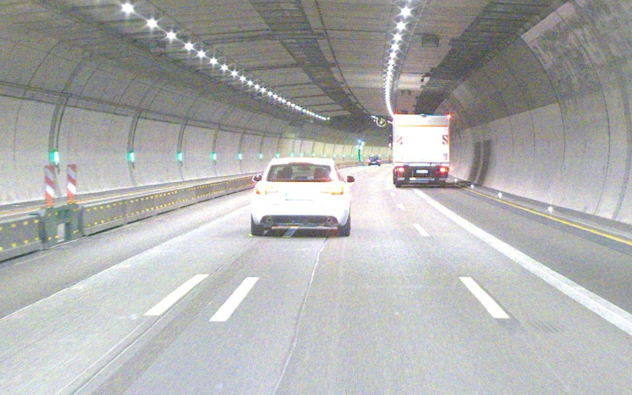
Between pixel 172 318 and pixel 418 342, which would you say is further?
pixel 172 318

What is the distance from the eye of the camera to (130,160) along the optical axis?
251 ft

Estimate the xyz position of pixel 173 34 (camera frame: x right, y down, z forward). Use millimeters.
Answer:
(-4282, -4851, 57791)

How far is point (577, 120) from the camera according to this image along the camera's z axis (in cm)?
5514

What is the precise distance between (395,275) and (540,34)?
30923 mm

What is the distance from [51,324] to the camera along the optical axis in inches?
678

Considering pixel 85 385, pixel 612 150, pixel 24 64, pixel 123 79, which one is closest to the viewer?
pixel 85 385

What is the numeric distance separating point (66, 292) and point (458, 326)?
555 centimetres

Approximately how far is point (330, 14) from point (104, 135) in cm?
1955

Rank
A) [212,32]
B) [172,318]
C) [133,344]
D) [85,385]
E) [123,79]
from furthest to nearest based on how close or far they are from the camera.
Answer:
[123,79]
[212,32]
[172,318]
[133,344]
[85,385]

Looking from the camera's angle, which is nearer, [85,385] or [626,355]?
[85,385]

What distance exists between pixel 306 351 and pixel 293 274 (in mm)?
9155

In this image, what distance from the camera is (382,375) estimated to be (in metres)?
13.2

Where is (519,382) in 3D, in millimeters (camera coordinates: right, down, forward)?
(1368, 1236, 12877)

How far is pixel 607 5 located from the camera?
1571 inches

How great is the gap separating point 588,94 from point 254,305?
33210mm

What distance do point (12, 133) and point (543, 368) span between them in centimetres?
4004

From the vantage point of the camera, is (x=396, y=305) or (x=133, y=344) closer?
(x=133, y=344)

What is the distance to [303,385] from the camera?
41.4 ft

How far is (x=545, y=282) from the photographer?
75.7ft

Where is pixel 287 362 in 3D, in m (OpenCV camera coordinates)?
(-0.21, 1.21, 14.14)

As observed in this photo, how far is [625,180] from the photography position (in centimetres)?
4474

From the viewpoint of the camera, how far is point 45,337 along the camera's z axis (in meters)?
16.4
